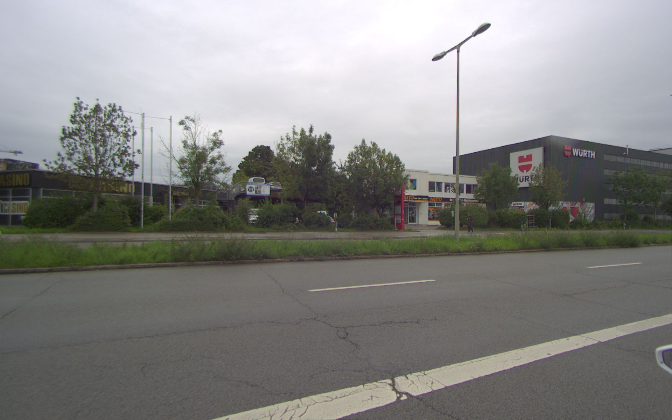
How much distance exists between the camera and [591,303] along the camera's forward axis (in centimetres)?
620

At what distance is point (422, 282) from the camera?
753cm

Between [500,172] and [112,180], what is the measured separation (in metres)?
38.2

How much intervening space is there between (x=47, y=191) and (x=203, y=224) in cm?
1244

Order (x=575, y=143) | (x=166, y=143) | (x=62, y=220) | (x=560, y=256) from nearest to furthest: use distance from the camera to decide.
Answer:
(x=560, y=256)
(x=62, y=220)
(x=166, y=143)
(x=575, y=143)

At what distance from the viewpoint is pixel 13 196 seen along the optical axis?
25.7 m

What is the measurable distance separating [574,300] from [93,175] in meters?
27.5

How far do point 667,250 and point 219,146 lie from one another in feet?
93.5

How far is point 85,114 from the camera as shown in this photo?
22.3 meters

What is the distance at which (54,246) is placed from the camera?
8.82 m

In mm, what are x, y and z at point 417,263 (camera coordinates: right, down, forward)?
(2355, 1475, 10366)

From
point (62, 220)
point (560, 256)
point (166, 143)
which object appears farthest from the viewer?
point (166, 143)

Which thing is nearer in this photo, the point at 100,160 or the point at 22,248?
the point at 22,248

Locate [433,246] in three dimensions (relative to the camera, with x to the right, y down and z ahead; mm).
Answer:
(3438, 1193, 12503)

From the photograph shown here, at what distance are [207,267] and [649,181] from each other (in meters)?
61.9

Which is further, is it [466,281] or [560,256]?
[560,256]

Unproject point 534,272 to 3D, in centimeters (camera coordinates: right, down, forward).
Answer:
(528, 155, 928)

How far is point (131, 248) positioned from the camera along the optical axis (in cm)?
991

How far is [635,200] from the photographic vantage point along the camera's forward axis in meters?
49.7

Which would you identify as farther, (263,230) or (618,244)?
(263,230)

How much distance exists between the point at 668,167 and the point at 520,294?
6834 centimetres

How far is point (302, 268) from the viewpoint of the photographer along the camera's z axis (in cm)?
912

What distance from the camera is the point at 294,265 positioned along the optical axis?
9774 mm
